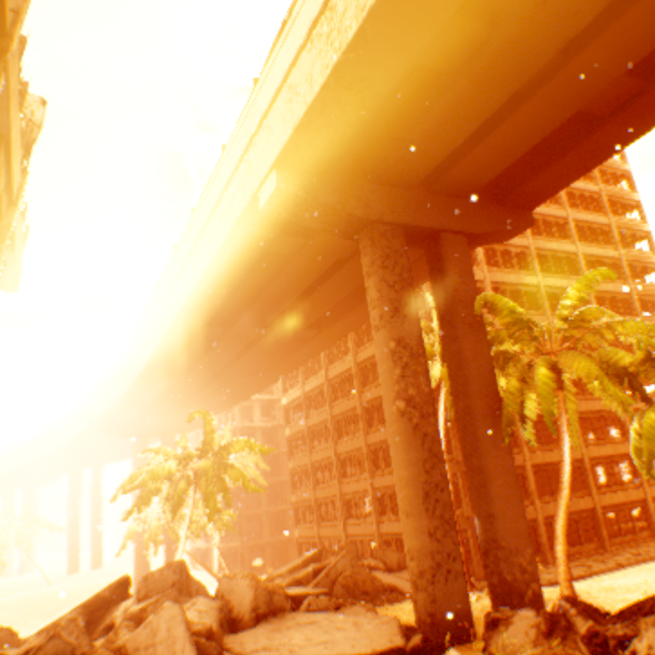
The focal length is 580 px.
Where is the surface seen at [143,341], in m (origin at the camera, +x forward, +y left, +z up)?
(39.21, 12.24, -0.88)

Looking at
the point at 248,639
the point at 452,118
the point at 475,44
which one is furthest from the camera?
the point at 452,118

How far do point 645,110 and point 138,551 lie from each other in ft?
178

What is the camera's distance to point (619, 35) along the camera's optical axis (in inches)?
582

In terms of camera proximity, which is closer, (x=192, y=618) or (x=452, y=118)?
(x=192, y=618)

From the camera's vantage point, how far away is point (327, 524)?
4735 cm

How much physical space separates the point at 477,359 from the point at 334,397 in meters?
27.9

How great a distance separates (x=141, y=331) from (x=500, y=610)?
29993 mm

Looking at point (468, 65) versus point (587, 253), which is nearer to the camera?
point (468, 65)

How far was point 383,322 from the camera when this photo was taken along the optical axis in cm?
1935

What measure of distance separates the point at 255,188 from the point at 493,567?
14864 millimetres

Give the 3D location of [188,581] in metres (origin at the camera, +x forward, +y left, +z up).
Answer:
(20.22, 4.71, -8.68)

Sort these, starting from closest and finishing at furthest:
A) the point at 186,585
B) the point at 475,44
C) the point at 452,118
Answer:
the point at 475,44 < the point at 452,118 < the point at 186,585

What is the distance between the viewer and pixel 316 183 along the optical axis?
19451 mm

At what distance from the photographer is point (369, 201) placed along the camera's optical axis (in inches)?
796

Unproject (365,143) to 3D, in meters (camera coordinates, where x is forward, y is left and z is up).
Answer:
(20.09, -1.38, 6.51)

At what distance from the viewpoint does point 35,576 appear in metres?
74.5

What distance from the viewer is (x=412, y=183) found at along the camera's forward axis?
20821 millimetres

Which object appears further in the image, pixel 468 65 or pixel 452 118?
pixel 452 118

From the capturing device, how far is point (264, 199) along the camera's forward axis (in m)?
19.7

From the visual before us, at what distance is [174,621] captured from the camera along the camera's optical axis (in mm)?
13853

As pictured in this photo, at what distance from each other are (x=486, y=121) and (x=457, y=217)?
4.17 meters

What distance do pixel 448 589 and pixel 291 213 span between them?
1296 centimetres
